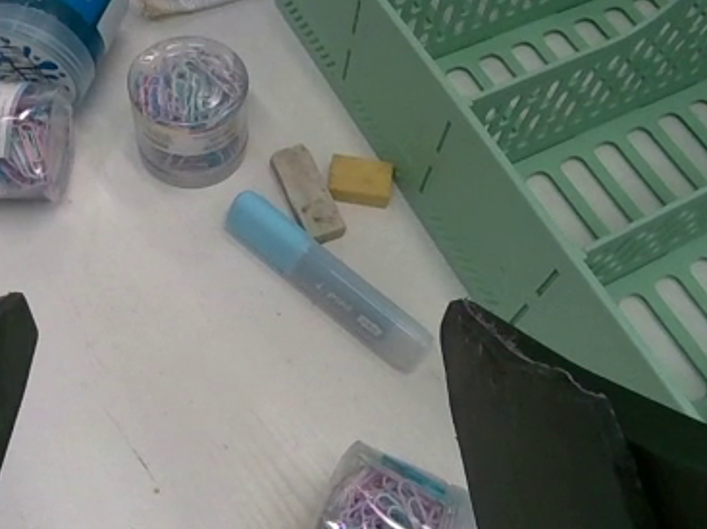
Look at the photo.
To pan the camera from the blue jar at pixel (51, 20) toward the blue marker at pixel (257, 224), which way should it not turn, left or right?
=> left
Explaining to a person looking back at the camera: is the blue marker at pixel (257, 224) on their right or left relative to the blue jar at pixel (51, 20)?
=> left
